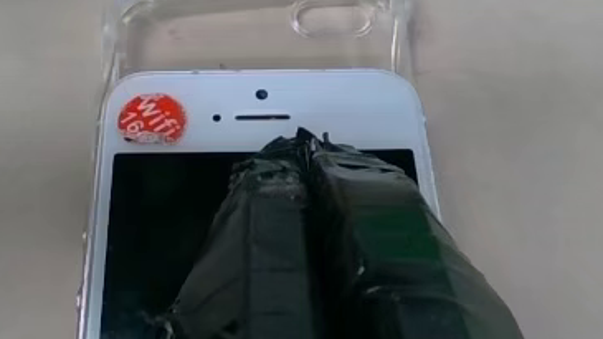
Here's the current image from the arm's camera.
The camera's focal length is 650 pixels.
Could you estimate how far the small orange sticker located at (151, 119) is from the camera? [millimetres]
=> about 110 mm
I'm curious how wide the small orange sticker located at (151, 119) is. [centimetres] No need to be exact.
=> about 1 cm
